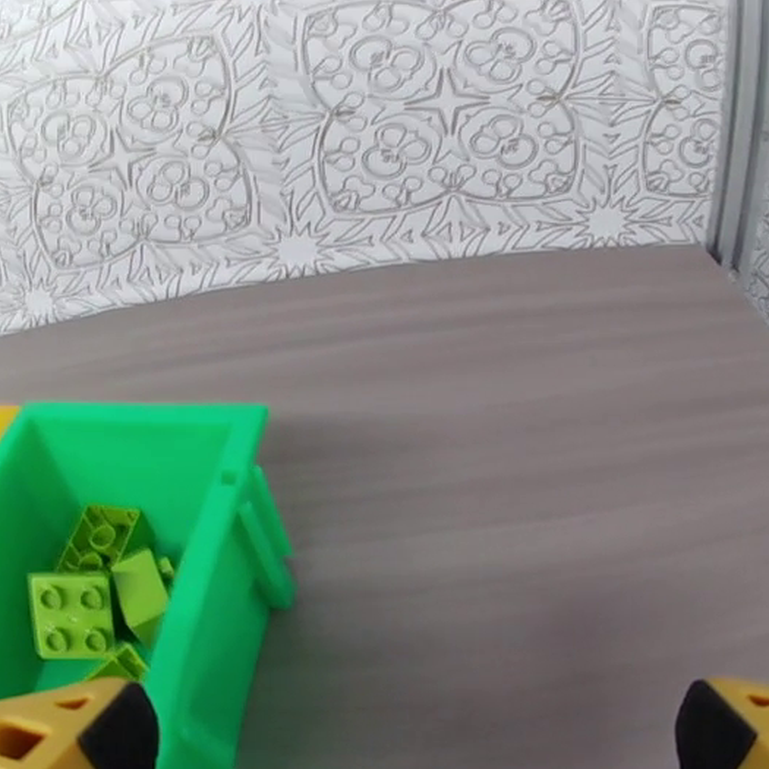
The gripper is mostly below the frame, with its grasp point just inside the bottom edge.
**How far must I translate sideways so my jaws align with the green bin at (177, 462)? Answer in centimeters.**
9.8 centimeters left

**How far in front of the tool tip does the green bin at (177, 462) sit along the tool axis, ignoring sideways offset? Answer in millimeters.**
132 millimeters

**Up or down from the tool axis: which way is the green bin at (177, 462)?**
down

